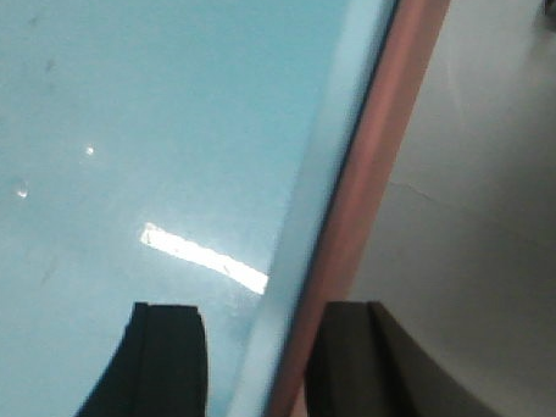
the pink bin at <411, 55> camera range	0.160 m.
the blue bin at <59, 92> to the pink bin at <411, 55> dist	0.134 m.
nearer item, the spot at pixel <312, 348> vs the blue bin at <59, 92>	The spot at pixel <312, 348>.
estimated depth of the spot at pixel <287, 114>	0.214 m.
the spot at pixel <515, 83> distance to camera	0.969 m.
